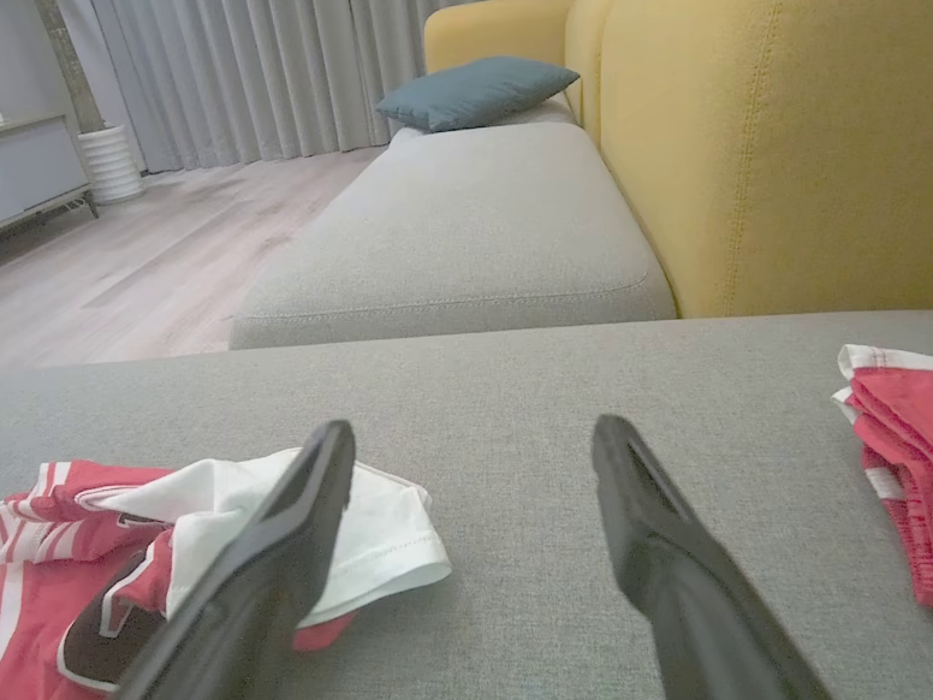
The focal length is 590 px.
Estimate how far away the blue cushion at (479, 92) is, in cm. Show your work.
Actual size ≈ 52.2 cm
Endpoints: (392, 118), (563, 68)
Size in the image = √((563 - 392)² + (118 - 68)²) = 178 px
Depth = focal length × actual size / size in the image = 590 × 52.2 / 178 = 173.0 cm
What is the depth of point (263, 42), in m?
3.44
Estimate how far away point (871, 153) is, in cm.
51.4
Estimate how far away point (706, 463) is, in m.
0.33
